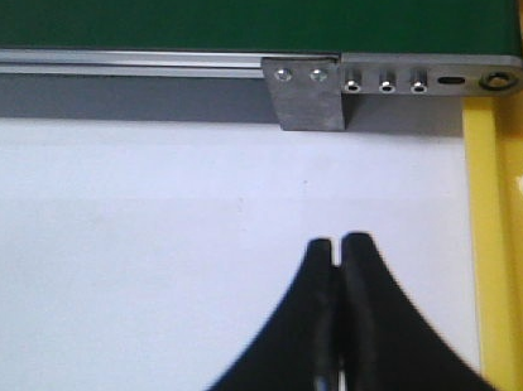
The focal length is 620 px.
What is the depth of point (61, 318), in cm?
29.0
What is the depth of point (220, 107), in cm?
33.6
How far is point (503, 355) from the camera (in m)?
0.252
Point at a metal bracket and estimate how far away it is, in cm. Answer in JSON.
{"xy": [303, 85], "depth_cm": 28.3}
